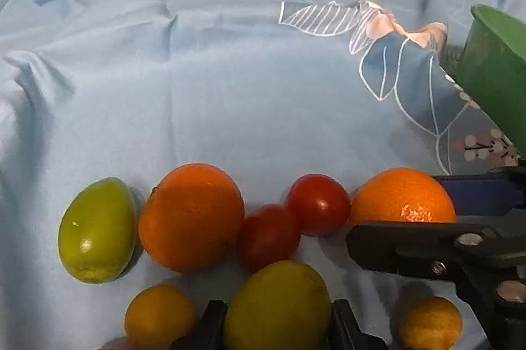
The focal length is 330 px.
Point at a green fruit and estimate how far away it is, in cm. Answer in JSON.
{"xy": [97, 227], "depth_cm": 10.9}
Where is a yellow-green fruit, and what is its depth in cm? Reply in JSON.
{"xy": [278, 320], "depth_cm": 9.8}
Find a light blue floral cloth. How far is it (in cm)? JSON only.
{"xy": [106, 37], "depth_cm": 18.1}
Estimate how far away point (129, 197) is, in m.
0.125
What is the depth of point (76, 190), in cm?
14.5
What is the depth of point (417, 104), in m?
0.205
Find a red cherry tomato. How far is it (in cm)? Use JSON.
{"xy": [317, 200], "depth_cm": 13.8}
